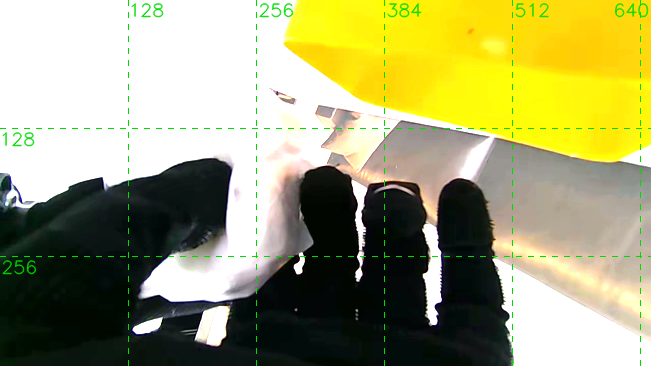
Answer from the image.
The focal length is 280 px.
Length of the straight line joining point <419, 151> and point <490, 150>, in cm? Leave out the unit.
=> 13.1
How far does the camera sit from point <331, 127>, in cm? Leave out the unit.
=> 79.7
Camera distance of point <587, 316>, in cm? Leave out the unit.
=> 33.1
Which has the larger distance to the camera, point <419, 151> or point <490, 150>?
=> point <419, 151>
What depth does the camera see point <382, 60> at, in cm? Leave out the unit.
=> 21.4
